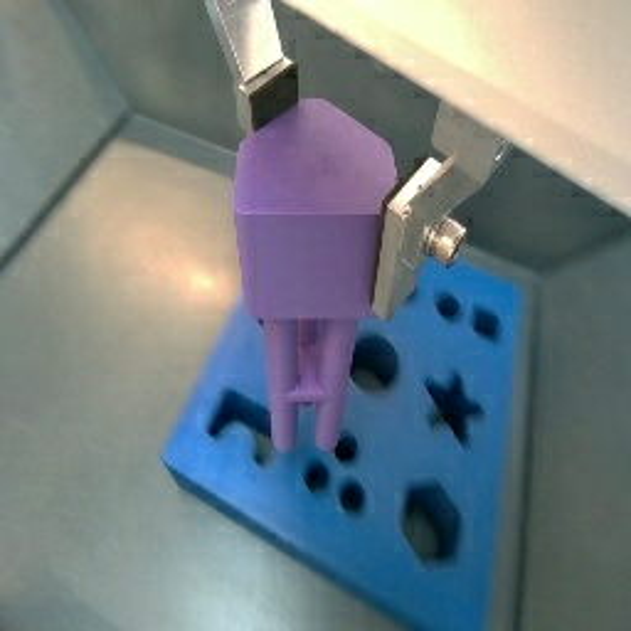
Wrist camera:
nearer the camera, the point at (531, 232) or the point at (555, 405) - The point at (555, 405)
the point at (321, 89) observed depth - 41.5 cm
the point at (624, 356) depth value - 30.9 cm
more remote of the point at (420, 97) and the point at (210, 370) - The point at (420, 97)
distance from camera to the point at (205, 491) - 27.3 cm
